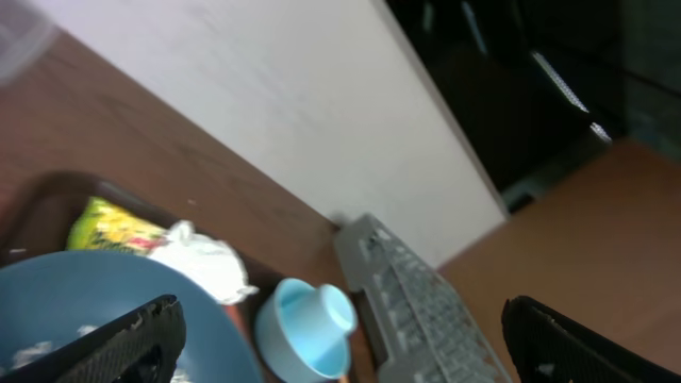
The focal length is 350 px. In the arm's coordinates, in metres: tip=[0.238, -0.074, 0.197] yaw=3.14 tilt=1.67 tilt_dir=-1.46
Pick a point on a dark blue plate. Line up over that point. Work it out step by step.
Dark blue plate: at (69, 288)
Going straight down, the gripper lands: below the picture
Gap right in the picture ~ -0.062 m
Gap up in the picture ~ 0.120 m
Picture right, in the arm's axes = (cos(yaw), sin(yaw)) = (cos(3.14), sin(3.14)) = (-1.000, 0.002)
Picture up, in the arm's axes = (-sin(yaw), cos(yaw)) = (-0.002, -1.000)
Move = gap right * picture right + gap up * picture up = -0.062 * (-1.000, 0.002) + 0.120 * (-0.002, -1.000) = (0.062, -0.120) m
New position = tip + move = (0.238, -0.074) + (0.062, -0.120) = (0.300, -0.194) m
Distance to move = sqrt(0.062**2 + (-0.120)**2) = 0.135 m
Already lined up (within 0.02 m)? 0.135 >= 0.02, so no
